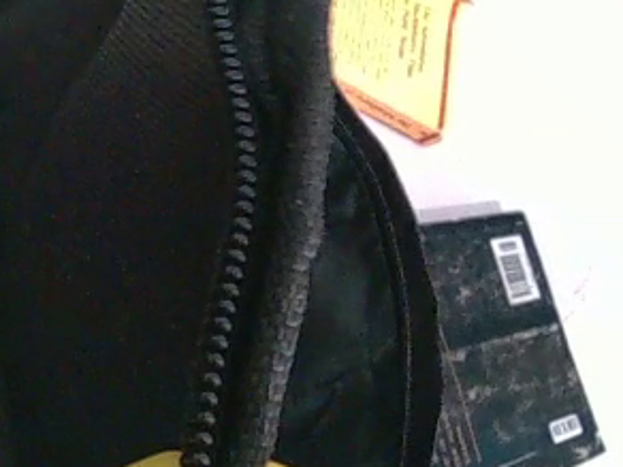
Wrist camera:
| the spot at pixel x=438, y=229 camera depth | 47.5 cm |
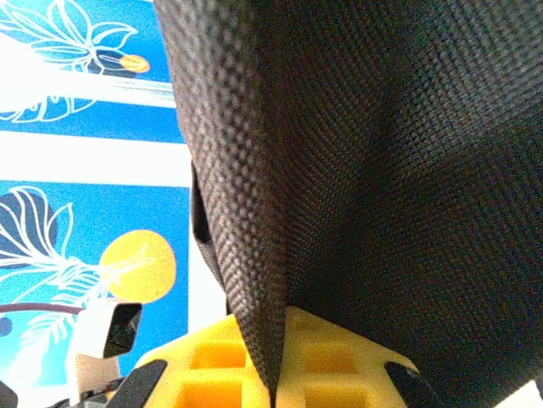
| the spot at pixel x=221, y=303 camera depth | 76.4 cm |
